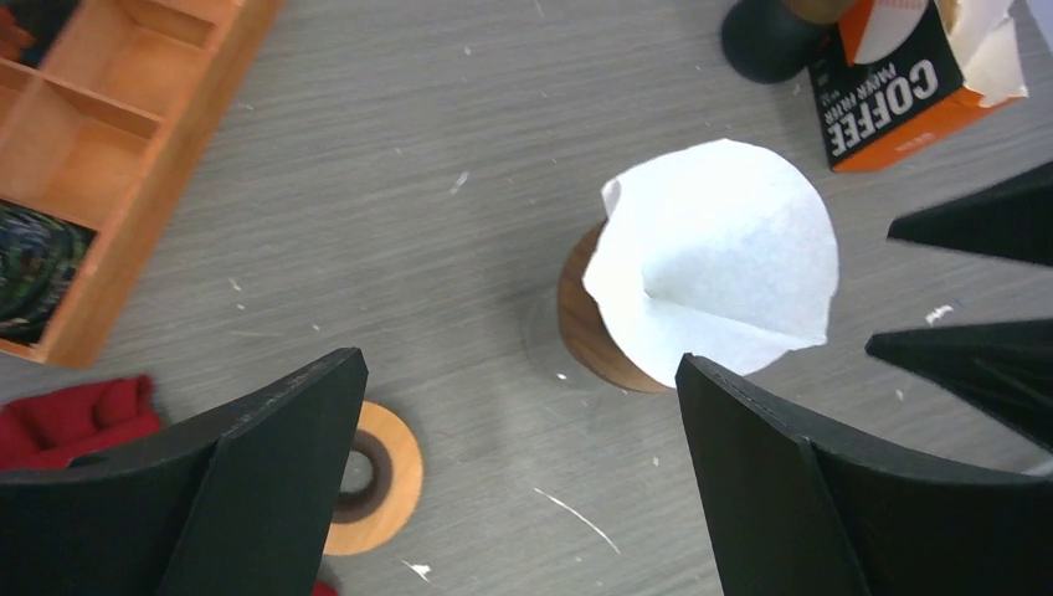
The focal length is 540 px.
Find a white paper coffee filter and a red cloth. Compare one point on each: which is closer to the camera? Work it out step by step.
White paper coffee filter: at (710, 279), depth ≈ 26.1 cm
Red cloth: at (60, 425), depth ≈ 33.6 cm
Comparison: 26.1 < 33.6
Closer: white paper coffee filter
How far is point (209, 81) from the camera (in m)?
0.39
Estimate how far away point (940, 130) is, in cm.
42.4
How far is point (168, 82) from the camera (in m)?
0.41
